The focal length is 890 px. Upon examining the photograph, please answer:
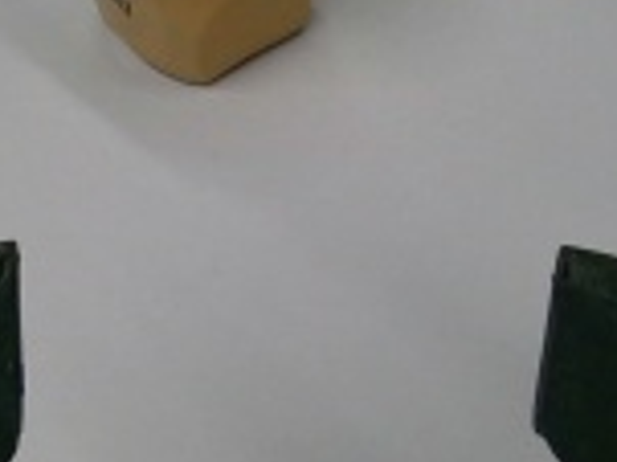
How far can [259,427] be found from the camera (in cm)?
21.4

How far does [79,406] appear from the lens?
0.22 m

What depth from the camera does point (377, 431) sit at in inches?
8.31

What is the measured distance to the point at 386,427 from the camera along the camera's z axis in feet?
0.69

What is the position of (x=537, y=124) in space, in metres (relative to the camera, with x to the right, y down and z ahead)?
(0.066, -0.031, 0.271)

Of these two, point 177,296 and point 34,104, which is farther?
point 34,104

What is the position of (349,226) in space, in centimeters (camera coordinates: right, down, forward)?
(1.1, -0.1, 25.3)

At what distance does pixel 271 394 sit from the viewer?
0.22 m

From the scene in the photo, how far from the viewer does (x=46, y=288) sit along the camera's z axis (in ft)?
0.82

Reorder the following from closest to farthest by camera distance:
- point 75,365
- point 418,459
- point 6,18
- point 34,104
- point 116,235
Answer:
1. point 418,459
2. point 75,365
3. point 116,235
4. point 34,104
5. point 6,18

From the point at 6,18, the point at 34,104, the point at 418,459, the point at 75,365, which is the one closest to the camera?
the point at 418,459

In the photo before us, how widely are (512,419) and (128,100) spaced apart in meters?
0.17

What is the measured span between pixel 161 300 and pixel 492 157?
0.339 feet

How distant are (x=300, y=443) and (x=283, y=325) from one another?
34 mm

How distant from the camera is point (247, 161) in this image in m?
0.28

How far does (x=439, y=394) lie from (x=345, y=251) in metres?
0.05

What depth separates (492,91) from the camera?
28.2 cm

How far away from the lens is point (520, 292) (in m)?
0.23

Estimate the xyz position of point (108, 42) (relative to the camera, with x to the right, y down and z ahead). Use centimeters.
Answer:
(-7.5, -7.0, 32.4)

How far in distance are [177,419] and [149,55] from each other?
5.34 inches

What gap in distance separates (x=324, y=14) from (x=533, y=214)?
0.11 metres

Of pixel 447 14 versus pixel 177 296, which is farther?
pixel 447 14

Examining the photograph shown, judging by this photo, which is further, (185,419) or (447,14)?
(447,14)
